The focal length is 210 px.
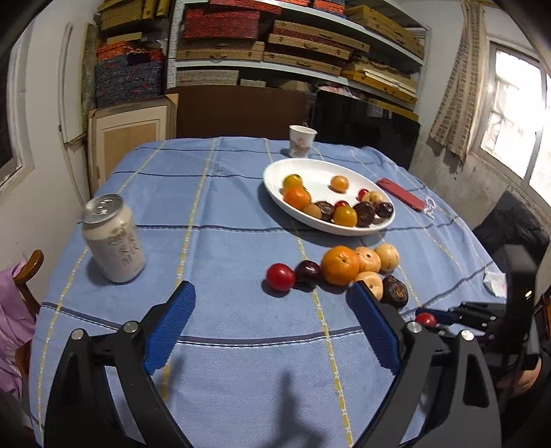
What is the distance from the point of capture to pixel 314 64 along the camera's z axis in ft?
3.466

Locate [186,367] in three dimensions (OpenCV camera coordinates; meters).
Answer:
(-0.077, 0.127, 0.149)

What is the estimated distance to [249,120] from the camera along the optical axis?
120.5 cm

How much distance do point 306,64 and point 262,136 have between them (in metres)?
0.584

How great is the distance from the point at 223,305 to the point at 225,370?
7.2cm

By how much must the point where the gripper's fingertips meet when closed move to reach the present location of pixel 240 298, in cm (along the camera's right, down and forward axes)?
(-3.5, 4.2, 8.9)

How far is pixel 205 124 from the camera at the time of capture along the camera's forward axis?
3.768 feet

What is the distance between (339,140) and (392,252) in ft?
4.138

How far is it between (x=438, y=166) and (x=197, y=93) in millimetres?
1860

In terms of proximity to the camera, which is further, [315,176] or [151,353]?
[315,176]

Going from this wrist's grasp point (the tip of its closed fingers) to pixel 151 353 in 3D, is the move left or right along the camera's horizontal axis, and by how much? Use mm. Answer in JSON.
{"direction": "left", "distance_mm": 46}

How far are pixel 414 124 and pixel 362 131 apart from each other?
1.808ft

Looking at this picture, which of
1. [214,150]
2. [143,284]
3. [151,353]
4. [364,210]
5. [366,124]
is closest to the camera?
[151,353]

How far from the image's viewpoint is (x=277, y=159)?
0.542m

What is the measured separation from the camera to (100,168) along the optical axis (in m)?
1.009

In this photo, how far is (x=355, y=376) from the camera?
159 millimetres

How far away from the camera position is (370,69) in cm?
108.2

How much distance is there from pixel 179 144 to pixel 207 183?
268 mm

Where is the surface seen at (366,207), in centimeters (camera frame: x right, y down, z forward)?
(15.2, -3.1, 31.8)

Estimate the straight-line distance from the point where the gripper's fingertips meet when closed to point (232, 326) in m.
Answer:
0.097

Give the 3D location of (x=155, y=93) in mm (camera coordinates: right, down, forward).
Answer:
(-763, -867, 1021)

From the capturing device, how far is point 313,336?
7.63 inches

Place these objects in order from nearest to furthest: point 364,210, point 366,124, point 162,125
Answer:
point 364,210 → point 162,125 → point 366,124

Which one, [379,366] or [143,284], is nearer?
[379,366]

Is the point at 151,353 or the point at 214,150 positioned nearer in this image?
the point at 151,353

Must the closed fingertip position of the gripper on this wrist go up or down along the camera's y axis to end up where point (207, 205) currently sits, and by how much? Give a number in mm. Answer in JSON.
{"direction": "up", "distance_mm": 70}

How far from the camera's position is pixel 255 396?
140 millimetres
